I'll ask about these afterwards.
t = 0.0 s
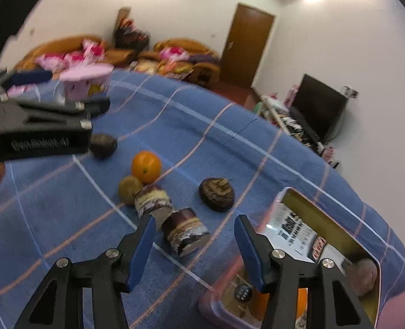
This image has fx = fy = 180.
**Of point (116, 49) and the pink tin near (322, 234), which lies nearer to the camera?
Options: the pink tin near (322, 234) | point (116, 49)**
the pink tin near (322, 234)

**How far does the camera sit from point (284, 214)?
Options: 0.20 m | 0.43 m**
0.20 m

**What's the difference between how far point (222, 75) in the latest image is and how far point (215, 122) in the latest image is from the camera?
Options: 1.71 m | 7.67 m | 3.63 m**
3.63 m

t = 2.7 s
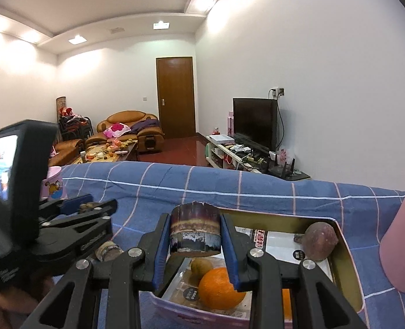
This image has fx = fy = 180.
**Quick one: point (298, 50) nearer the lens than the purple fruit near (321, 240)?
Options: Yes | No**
No

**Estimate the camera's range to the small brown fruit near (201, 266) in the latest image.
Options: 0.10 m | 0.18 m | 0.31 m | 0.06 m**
0.18 m

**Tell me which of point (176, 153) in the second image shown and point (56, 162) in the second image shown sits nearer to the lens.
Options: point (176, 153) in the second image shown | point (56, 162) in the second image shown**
point (56, 162) in the second image shown

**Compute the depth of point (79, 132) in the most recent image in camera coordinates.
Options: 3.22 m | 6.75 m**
3.22 m

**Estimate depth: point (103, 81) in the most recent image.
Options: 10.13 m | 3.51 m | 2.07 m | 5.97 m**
3.51 m

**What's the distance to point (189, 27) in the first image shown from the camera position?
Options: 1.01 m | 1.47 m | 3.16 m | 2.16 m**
3.16 m

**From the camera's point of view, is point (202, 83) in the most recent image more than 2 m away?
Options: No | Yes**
Yes

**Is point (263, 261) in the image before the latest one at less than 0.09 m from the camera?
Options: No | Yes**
Yes

